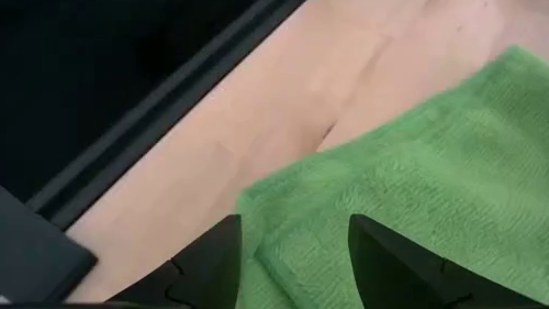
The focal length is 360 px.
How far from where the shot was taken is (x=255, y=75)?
0.590ft

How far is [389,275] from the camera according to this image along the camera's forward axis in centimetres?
8.0

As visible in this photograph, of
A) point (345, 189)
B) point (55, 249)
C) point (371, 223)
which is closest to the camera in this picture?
point (371, 223)

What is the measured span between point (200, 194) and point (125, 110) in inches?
2.18

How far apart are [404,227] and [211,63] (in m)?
0.12

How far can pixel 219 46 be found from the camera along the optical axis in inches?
7.38

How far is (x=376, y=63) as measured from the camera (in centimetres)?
19.3

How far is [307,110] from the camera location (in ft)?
0.56

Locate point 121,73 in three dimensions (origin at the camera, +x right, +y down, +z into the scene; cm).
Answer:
(-7.7, -4.1, 17.9)

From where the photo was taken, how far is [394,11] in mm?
217

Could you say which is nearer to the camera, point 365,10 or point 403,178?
point 403,178

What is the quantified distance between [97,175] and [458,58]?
0.640 feet

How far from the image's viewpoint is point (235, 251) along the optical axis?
0.293 ft

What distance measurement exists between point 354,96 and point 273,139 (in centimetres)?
4.9

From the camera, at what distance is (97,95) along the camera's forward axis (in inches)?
6.69

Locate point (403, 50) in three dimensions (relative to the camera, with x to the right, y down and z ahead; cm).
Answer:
(7.1, -5.8, 20.0)

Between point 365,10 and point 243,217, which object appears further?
point 365,10

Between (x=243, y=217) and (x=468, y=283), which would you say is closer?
(x=468, y=283)

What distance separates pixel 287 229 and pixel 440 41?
0.15m

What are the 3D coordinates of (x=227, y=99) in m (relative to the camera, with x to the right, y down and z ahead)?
(-0.022, -0.026, 0.171)

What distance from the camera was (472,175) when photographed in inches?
6.22

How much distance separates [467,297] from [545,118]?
0.15m

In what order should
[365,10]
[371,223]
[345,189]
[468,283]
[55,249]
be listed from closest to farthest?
[468,283]
[371,223]
[55,249]
[345,189]
[365,10]
